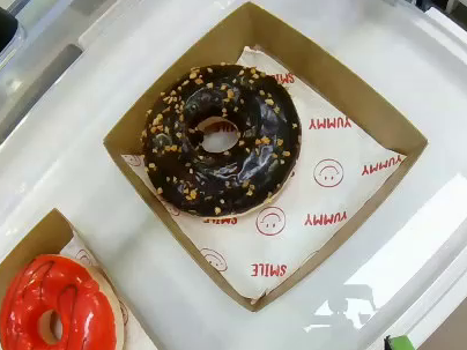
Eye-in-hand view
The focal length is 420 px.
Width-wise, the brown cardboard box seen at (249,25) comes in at 146 mm.
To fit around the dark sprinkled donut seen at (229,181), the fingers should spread 89 mm.
